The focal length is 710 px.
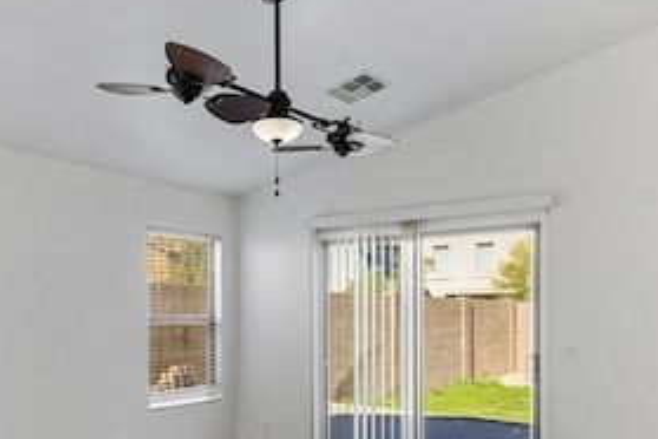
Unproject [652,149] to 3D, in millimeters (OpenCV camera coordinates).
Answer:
(2029, -407, 4792)

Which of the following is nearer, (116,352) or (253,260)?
(116,352)

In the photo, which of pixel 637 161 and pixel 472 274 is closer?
pixel 637 161

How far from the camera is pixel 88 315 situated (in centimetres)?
516

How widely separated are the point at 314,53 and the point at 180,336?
295cm

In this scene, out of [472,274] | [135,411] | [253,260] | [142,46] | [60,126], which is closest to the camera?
[142,46]

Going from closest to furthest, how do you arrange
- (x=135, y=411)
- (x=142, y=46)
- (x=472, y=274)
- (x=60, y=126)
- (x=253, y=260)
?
1. (x=142, y=46)
2. (x=60, y=126)
3. (x=135, y=411)
4. (x=253, y=260)
5. (x=472, y=274)

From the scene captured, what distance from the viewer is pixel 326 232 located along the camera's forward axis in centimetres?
612

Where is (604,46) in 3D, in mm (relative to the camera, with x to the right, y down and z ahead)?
(1755, -1077, 4946)

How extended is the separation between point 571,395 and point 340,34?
111 inches

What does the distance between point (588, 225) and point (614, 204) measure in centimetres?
20

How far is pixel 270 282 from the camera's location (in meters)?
6.36

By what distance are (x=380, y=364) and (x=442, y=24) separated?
272cm

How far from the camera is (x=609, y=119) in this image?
4950 millimetres

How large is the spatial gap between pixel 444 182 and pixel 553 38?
129 centimetres

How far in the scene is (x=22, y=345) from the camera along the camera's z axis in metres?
4.65

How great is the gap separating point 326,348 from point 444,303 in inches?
115

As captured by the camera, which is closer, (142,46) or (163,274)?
(142,46)

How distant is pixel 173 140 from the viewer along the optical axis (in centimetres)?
507

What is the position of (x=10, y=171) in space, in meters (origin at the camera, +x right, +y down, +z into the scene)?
(-2.16, -0.31, 4.76)

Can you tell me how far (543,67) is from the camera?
16.7 feet

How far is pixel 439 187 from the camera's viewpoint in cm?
555

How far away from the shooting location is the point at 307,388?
6012 mm
